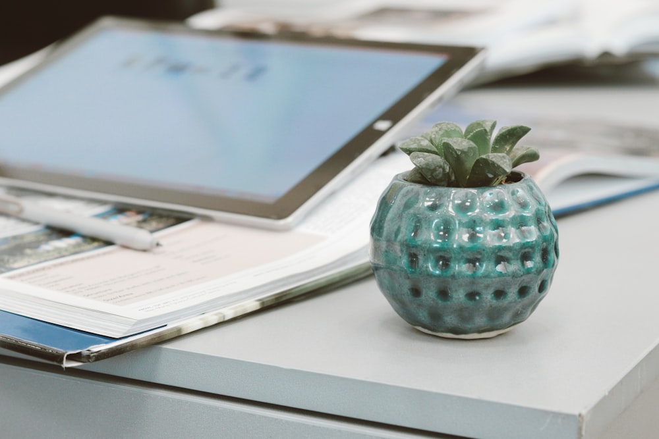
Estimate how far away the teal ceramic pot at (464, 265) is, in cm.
84.2
